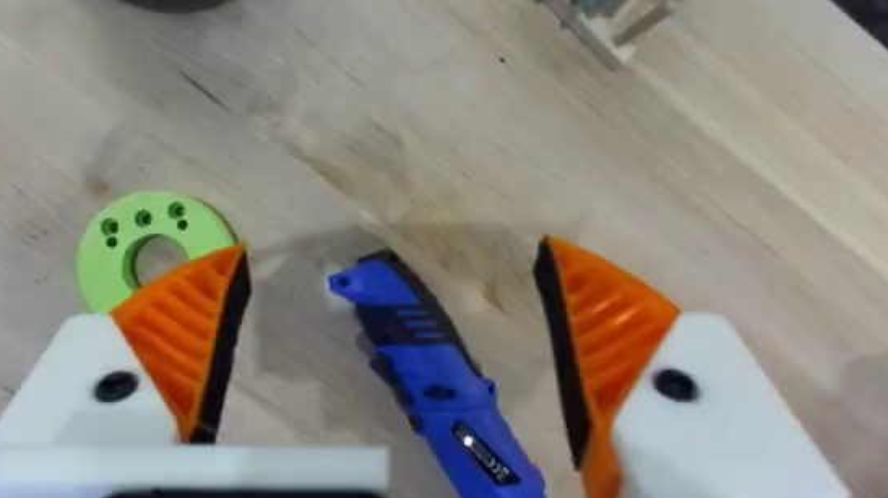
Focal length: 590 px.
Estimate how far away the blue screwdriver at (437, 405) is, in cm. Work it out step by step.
Physical size ≈ 5.1 cm
Edge pixels: (411, 423), (483, 375)
Size in the image = √((483 - 411)² + (423 - 375)²) = 87 px
Depth = focal length × physical size / size in the image = 590 × 5.1 / 87 = 34.6 cm
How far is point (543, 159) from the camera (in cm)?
39.5
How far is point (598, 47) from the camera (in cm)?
39.4
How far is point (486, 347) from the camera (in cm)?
38.6
